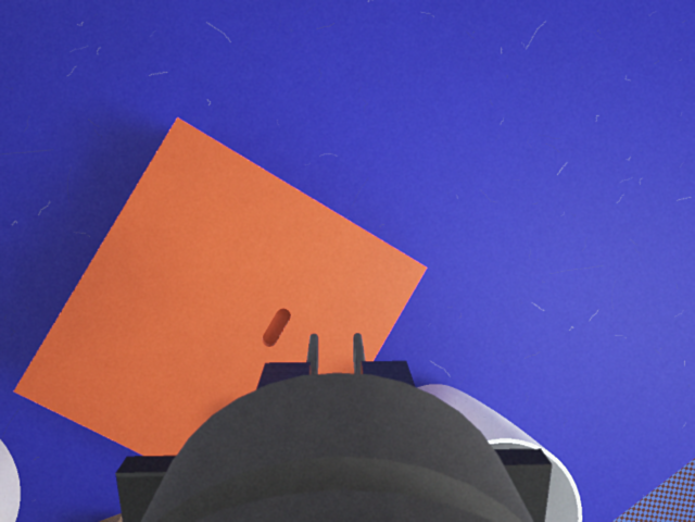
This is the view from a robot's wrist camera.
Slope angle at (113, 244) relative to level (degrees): 0
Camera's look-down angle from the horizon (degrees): 83
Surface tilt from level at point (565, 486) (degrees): 90
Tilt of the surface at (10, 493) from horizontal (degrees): 86
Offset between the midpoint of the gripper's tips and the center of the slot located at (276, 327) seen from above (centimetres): 2.7
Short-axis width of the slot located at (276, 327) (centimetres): 0.9
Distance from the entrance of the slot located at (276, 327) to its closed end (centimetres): 0.7
